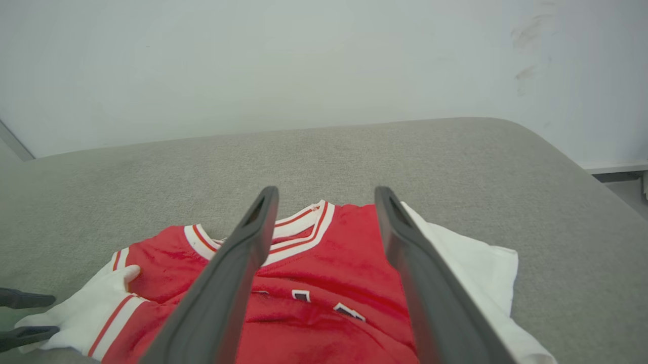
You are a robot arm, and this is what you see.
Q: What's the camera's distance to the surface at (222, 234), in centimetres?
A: Approximately 26.6 centimetres.
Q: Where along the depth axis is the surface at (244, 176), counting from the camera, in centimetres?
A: Approximately 34.5 centimetres.
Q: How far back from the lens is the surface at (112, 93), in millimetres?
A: Approximately 593 millimetres.
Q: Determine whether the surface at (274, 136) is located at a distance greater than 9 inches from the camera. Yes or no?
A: Yes.
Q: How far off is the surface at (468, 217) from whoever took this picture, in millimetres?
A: Approximately 259 millimetres.
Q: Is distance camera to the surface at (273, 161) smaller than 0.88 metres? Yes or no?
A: Yes.
